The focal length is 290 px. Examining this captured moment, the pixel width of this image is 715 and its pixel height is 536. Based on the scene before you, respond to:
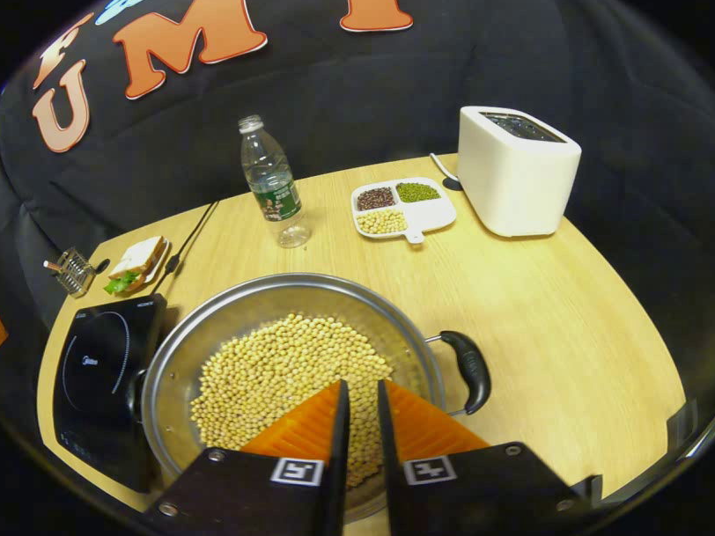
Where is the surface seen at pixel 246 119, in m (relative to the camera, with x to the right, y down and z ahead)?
(-0.137, -0.208, 0.283)

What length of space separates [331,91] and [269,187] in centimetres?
32.5

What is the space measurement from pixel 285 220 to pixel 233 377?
0.798ft

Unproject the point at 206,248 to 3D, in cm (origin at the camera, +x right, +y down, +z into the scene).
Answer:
(-27.8, -3.9, 46.5)

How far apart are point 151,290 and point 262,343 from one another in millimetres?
301

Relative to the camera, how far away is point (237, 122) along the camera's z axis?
491 millimetres

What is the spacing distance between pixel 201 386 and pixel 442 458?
0.860 feet

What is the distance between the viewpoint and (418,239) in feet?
1.170

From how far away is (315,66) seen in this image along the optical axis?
416 mm

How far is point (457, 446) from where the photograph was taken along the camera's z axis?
0.081 meters

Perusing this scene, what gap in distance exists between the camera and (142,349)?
25.3 centimetres

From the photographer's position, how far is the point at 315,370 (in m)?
0.254

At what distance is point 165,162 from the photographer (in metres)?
0.525

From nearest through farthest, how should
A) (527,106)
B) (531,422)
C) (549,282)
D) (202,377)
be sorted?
(531,422)
(202,377)
(549,282)
(527,106)

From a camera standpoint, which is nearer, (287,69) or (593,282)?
(593,282)

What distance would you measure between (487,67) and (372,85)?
284 millimetres

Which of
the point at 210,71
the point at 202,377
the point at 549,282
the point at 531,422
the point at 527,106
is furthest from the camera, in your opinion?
the point at 527,106

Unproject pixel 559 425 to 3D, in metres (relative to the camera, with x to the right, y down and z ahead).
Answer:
(0.188, 0.169, 0.172)

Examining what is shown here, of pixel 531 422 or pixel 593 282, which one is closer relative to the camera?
pixel 531 422

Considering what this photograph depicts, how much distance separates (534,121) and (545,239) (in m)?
0.206

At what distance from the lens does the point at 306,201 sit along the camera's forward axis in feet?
1.714

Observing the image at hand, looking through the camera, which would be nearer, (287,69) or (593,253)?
(593,253)

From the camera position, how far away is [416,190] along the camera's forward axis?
0.455 m
